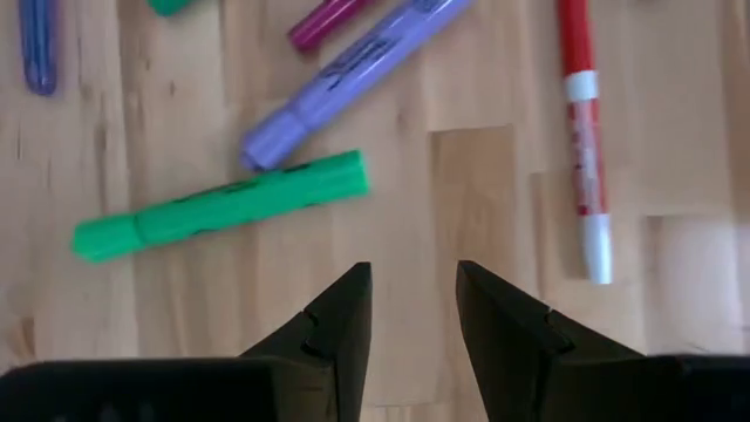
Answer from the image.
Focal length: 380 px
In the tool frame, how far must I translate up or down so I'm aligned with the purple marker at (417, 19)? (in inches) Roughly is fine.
3 inches up
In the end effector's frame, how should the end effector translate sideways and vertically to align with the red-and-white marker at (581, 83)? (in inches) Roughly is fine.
3 inches right and 2 inches up
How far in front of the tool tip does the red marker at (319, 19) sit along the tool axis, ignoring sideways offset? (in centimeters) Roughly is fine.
8 centimeters
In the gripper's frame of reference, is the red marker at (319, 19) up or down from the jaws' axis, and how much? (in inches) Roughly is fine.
3 inches up
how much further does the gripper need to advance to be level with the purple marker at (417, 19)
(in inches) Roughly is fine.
3 inches
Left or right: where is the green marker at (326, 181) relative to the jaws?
left
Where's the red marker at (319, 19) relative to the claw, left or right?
left
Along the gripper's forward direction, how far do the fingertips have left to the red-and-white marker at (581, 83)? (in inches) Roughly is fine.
3 inches
